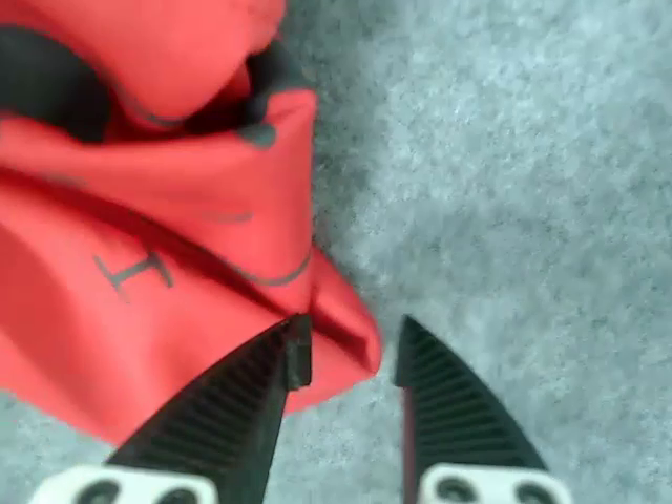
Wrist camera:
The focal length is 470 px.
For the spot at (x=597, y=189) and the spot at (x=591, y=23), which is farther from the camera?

The spot at (x=597, y=189).

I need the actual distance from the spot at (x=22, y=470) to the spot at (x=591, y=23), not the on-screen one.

~28.3 centimeters.

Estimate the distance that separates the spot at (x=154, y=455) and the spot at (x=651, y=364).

~17.5 centimeters.

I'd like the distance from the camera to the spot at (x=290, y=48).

~13.1 centimeters.

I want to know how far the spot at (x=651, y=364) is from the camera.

~17.7 centimeters.

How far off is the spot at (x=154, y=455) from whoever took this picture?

~8.1 centimeters.

